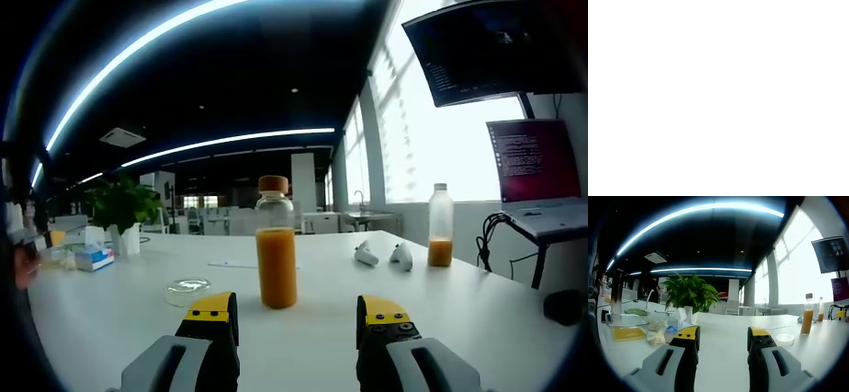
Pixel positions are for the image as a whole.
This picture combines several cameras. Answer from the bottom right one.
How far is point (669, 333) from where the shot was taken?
22.1 cm

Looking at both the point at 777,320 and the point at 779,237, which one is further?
the point at 779,237

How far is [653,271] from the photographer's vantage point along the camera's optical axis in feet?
13.606

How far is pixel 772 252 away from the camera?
2.281 metres

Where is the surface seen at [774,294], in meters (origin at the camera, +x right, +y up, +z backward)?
(1.538, -0.135, -2.135)

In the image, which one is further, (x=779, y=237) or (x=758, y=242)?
(x=758, y=242)

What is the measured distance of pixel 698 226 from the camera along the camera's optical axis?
1795 millimetres

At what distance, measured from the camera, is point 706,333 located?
0.389 m

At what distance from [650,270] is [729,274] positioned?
521.4cm

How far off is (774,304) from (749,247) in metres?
2.011

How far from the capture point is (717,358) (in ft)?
0.619

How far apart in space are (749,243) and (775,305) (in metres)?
2.038

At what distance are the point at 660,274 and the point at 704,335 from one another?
5.671 meters

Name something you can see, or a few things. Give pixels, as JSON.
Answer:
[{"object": "leafy potted plant", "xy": [690, 294]}, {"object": "clear tub", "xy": [627, 327]}]

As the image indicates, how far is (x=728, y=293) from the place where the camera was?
5546 mm

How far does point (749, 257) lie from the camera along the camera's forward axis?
3187 mm

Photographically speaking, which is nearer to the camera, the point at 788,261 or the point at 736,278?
the point at 788,261

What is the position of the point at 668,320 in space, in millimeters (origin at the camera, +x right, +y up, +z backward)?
(-372, -212, -490)
